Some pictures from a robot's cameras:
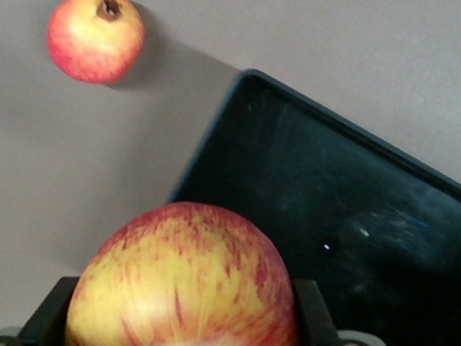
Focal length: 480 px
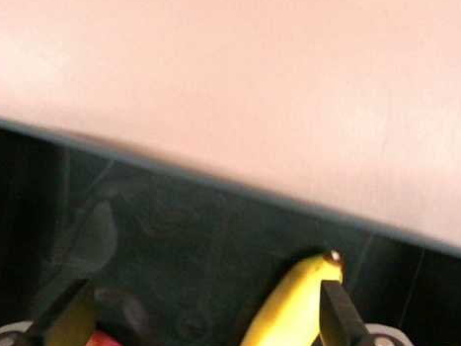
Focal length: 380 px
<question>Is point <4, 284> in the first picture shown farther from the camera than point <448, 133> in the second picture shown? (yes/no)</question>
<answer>yes</answer>
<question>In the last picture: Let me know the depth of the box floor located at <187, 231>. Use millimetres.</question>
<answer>280</answer>
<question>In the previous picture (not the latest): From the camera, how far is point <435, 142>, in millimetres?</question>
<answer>459</answer>
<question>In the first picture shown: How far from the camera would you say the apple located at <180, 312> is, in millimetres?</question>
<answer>123</answer>
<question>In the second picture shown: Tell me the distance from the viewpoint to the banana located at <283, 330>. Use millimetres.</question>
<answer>249</answer>
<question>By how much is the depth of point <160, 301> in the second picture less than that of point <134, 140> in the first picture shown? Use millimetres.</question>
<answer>168</answer>
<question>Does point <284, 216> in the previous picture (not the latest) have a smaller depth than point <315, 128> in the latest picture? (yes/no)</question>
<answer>no</answer>
